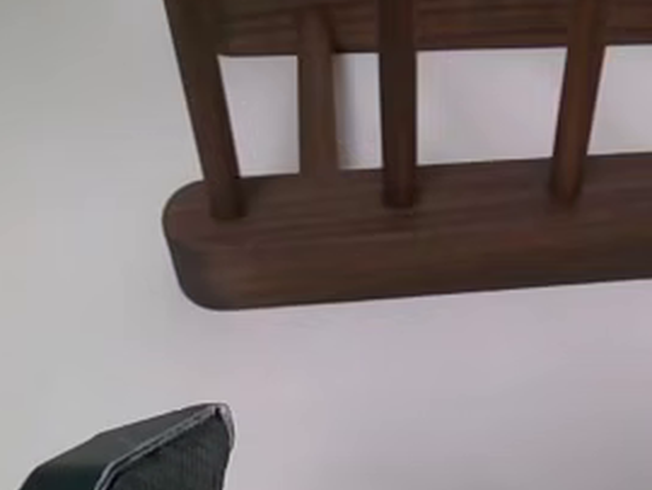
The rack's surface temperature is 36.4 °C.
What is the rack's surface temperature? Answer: The rack's surface temperature is 36.4 °C.
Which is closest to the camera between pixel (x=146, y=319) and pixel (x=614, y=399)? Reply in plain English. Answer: Of pixel (x=146, y=319) and pixel (x=614, y=399), the lower depth value goes to pixel (x=614, y=399).
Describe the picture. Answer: A dark brown rack with upright pegs rests on a plain pale surface, with part of a dark gripper at the lower left.
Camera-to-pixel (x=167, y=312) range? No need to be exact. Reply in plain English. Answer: The estimated depth of pixel (x=167, y=312) from the camera is 23 cm.
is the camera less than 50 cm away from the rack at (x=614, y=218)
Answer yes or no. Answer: yes
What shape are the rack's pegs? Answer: Long, thin rods
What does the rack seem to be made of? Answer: It seems to be made of dark brown wood.
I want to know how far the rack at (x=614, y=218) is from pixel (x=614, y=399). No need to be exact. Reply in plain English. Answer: The distance separating the rack at (x=614, y=218) and pixel (x=614, y=399) is roughly 4 cm.
